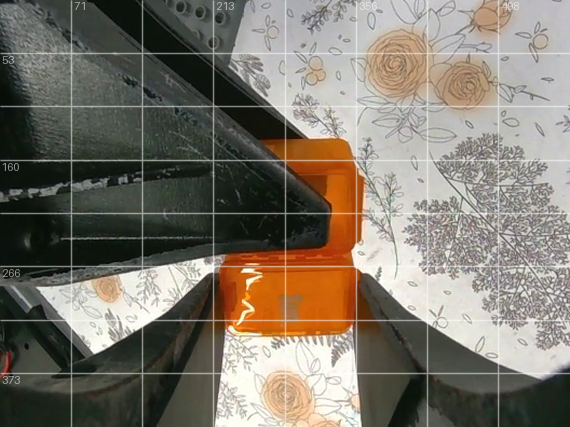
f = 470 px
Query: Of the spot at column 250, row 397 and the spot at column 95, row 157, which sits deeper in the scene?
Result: the spot at column 250, row 397
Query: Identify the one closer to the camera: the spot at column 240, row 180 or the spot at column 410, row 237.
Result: the spot at column 240, row 180
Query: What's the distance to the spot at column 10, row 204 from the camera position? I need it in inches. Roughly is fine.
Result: 4 inches
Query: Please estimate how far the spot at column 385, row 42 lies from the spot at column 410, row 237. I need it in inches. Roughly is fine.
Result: 5 inches
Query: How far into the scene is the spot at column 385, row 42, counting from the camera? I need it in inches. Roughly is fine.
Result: 11 inches
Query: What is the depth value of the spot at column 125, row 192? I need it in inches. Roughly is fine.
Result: 4 inches
